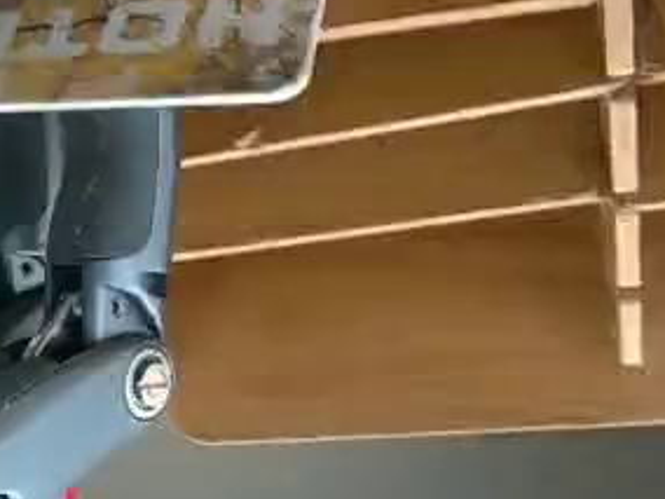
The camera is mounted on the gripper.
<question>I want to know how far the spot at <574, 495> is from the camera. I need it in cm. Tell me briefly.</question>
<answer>Roughly 32.5 cm from the viewpoint.</answer>
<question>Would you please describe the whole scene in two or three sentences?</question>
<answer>A brown panel with a rounded corner fills much of the view, with several thin pale strips running across it and meeting an upright pale piece on the right. On the left are grey mechanical parts with a round screw-like fastener, and a flat piece with a mottled yellowish surface and large pale lettering sits at the top left. A plain grey area is visible along the bottom.</answer>
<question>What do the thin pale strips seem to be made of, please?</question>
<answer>They seem to be made of wood.</answer>
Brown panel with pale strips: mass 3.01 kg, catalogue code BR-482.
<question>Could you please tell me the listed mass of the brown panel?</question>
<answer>The brown panel's listed mass is 3.01 kg.</answer>
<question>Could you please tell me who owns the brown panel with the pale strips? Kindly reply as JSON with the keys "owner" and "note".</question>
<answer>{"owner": null, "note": "The photo can't show who owns the panel, so I can't tell."}</answer>
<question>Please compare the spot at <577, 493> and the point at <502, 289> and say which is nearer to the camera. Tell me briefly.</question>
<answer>the point at <502, 289></answer>
